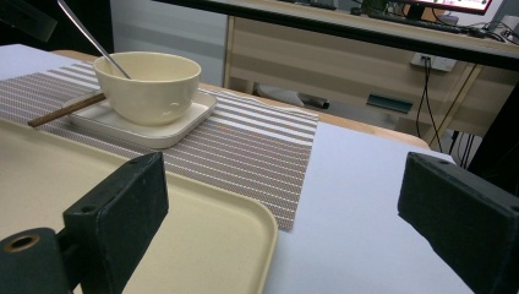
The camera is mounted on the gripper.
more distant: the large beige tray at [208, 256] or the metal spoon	metal spoon
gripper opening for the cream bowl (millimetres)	101
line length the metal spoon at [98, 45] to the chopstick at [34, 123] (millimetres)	118
